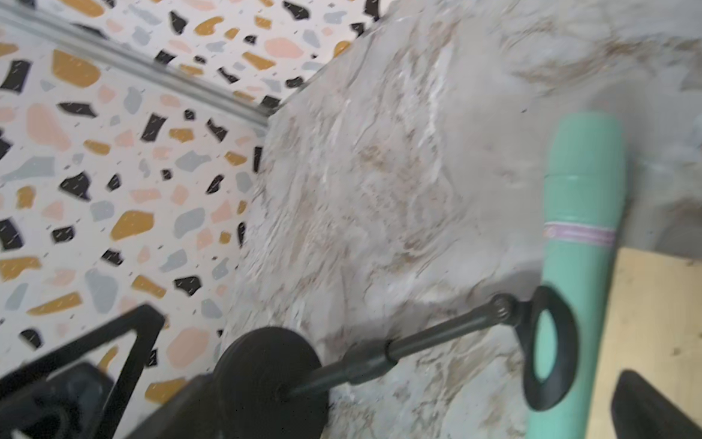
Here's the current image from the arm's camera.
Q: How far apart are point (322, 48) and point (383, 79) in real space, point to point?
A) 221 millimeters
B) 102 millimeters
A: A) 221 millimeters
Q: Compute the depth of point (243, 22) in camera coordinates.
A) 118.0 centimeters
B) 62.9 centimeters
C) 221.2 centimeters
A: B) 62.9 centimeters
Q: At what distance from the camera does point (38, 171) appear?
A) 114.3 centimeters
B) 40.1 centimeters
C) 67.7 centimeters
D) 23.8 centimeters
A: C) 67.7 centimeters
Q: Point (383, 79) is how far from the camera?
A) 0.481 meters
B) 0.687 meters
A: A) 0.481 meters
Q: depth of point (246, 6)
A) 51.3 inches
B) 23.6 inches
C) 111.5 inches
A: B) 23.6 inches
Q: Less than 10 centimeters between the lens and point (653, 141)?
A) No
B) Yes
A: A) No
